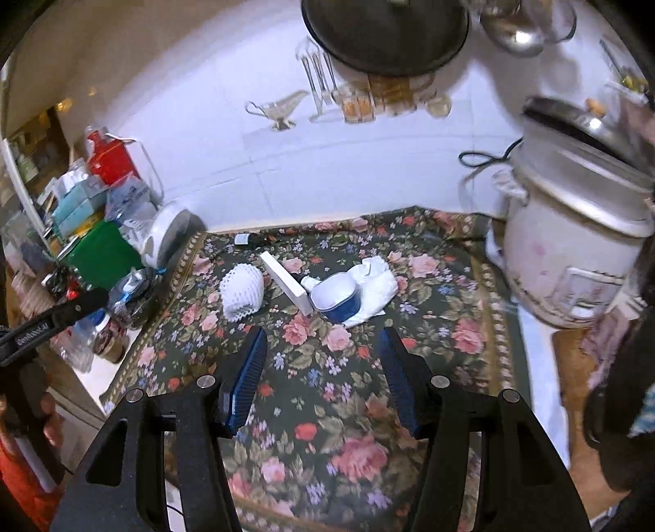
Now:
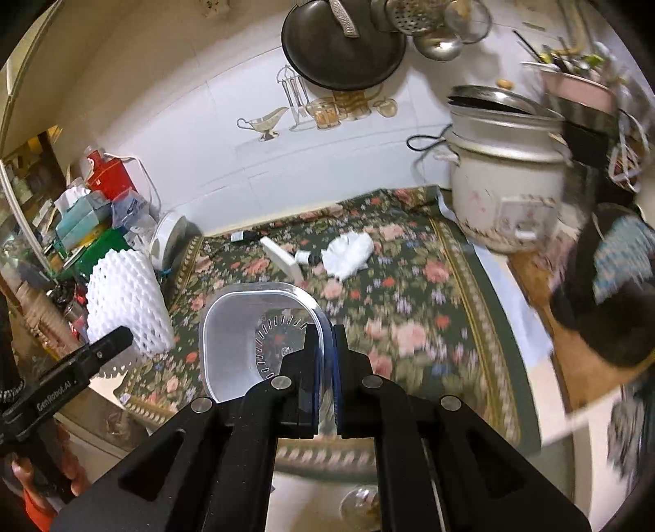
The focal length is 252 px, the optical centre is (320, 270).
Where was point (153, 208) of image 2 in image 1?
[155, 194]
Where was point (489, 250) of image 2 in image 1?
[534, 317]
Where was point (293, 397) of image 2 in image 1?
on the gripper
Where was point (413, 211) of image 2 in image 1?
[453, 242]
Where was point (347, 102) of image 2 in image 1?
[385, 91]
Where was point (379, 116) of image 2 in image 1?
[426, 115]
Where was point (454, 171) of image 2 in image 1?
[517, 209]
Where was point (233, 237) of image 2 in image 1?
[238, 240]
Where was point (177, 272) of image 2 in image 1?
[173, 274]
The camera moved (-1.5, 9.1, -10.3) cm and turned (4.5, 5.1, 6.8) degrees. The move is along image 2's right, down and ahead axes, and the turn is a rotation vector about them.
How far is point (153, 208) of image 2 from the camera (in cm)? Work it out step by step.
In image 1: (155, 194)
Lens distortion: too large to triangulate
Depth by eye ≈ 68.7 cm
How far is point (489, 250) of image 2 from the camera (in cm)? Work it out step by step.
In image 1: (534, 317)
Lens distortion: too large to triangulate
Depth by eye ≈ 40.3 cm
